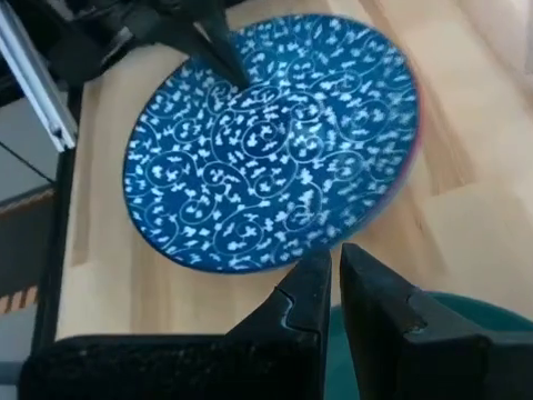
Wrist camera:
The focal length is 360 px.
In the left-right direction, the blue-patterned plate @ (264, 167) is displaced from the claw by 0.042 meters to the left.
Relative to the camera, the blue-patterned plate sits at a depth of 0.245 meters.
